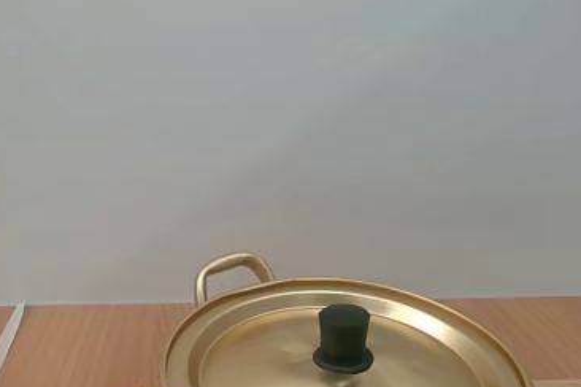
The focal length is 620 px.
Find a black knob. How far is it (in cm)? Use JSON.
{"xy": [345, 340], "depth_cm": 27.8}
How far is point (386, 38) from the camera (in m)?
0.42
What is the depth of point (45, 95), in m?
0.43
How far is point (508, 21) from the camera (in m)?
0.41
